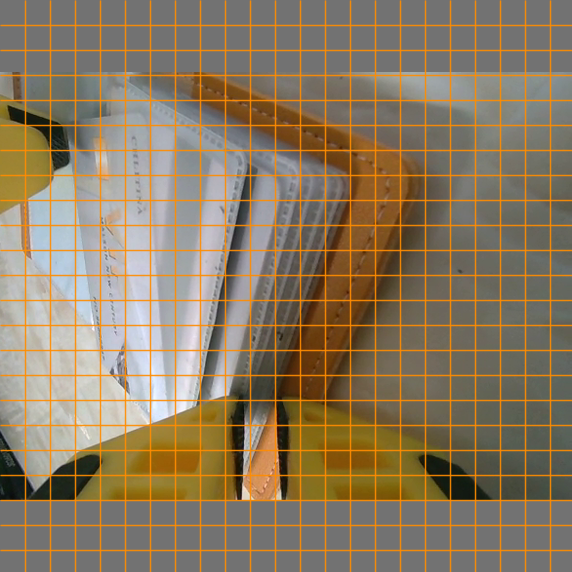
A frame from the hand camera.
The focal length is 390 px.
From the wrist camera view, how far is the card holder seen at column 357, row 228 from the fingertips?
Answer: Around 5.2 cm, I'd say.
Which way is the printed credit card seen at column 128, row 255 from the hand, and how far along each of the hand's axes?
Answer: Approximately 3.6 cm to the left, 3.1 cm up and 2.6 cm forward.
